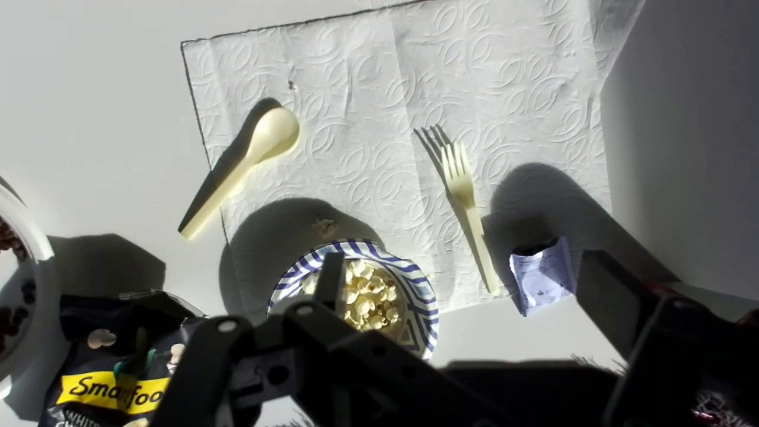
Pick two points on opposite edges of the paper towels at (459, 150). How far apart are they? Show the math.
Physical span ≈ 33.3 cm
Opposite edges: (243, 190), (601, 124)
Apparent span = √((601 - 243)² + (190 - 124)²) = 364 px
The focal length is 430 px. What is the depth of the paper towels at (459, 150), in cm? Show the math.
Depth = focal length · physical span / apparent span = 430 · 33.3 / 364 = 39.3 cm
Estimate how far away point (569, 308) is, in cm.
42.6
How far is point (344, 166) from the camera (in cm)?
39.1
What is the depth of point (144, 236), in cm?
38.6
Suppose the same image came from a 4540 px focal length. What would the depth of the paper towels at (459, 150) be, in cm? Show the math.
Depth = focal length · physical span / apparent span = 4540 · 33.3 / 364 = 415.3 cm
